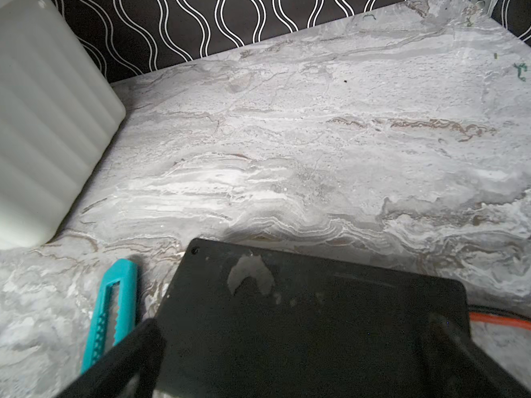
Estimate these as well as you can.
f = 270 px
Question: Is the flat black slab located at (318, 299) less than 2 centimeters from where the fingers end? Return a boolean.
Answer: False

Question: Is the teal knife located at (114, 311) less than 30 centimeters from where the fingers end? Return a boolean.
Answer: True

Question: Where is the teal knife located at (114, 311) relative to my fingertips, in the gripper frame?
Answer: 11.4 centimeters left, 5.6 centimeters down, 5.3 centimeters forward

